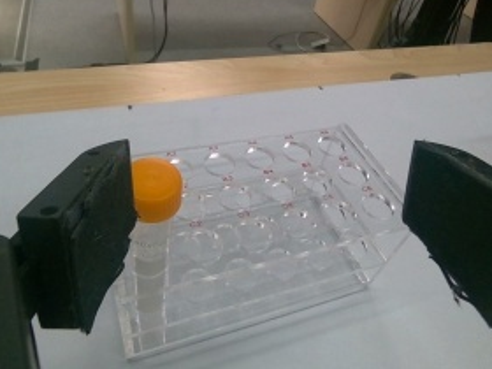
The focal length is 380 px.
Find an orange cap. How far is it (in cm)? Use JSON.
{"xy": [157, 176], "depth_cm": 12.8}
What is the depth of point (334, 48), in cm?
200.1
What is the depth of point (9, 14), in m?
1.822
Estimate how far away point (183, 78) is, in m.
0.424
